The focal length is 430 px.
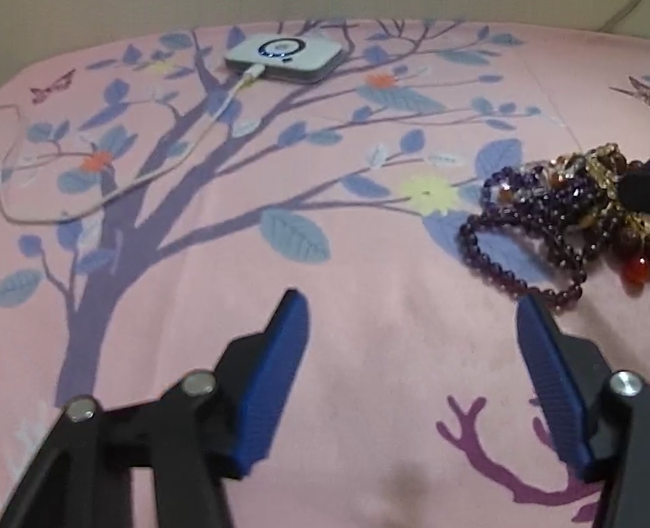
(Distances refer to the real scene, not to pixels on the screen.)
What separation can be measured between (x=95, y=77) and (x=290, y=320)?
1.316ft

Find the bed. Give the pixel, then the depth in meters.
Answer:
(197, 247), 0.218 meters

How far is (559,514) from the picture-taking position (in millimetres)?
124

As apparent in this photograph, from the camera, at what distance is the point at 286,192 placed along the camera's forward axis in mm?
239

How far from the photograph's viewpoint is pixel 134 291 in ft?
0.666

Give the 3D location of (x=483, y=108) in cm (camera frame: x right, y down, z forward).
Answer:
(11.6, -11.5, 28.7)

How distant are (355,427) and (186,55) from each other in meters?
0.377

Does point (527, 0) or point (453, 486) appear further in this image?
point (527, 0)

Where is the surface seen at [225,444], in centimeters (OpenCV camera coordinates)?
(-2.0, 3.4, 7.4)

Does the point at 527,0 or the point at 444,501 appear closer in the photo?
the point at 444,501

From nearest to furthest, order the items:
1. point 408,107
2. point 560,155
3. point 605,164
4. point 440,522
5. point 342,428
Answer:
point 440,522, point 342,428, point 605,164, point 560,155, point 408,107

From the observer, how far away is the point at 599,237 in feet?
0.607

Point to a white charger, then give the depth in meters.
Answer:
(285, 57), 0.323 meters

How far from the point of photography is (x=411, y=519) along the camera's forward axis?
133 millimetres

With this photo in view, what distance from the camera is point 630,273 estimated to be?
0.177 meters

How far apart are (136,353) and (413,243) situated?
145 mm

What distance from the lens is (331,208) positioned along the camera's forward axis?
229 millimetres

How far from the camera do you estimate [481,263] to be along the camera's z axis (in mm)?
196

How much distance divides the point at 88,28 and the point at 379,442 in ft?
1.672
